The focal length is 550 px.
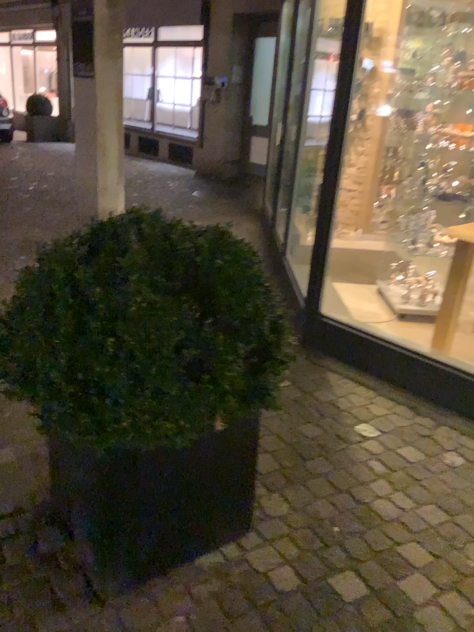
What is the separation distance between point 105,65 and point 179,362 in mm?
3571

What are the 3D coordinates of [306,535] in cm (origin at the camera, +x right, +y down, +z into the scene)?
(23, 72, 183)

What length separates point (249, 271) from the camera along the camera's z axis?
4.95 feet

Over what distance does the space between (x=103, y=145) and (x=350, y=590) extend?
3.79m

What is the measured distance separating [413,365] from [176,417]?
174 cm

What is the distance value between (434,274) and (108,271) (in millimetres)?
3118

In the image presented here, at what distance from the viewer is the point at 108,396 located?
4.20 ft

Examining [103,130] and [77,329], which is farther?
[103,130]

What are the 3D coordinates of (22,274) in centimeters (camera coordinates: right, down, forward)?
(-57, -11, 147)

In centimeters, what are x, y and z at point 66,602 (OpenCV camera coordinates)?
(-47, 80, 155)

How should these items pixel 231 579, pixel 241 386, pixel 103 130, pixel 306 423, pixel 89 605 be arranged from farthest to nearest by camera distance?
pixel 103 130 → pixel 306 423 → pixel 231 579 → pixel 89 605 → pixel 241 386

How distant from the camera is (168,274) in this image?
1.44 meters

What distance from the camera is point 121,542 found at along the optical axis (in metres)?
1.55

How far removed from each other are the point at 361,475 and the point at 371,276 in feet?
8.68

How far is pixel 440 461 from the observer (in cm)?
225

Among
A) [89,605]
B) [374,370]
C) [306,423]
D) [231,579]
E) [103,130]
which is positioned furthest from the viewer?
[103,130]

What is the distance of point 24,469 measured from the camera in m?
2.05

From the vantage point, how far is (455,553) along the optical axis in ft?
5.91

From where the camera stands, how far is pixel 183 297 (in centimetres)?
139

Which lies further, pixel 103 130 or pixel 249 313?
pixel 103 130

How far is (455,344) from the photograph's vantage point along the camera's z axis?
331cm

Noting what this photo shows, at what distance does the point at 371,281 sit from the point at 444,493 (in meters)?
2.58
